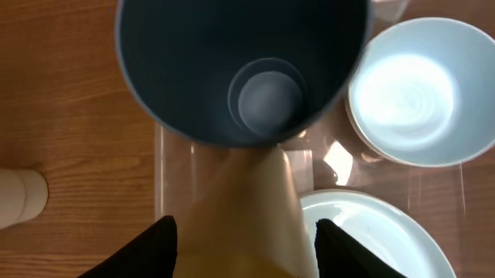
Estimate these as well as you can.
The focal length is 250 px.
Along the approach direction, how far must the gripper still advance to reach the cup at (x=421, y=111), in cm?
15 centimeters.
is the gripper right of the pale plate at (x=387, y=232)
Nope.
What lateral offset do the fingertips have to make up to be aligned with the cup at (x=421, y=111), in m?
0.16 meters right.
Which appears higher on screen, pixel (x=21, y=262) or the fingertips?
The fingertips.
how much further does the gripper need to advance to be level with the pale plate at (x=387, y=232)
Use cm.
11 centimeters.
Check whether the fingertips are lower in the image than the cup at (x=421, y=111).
Yep.
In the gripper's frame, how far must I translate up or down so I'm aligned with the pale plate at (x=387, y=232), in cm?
11 centimeters down.
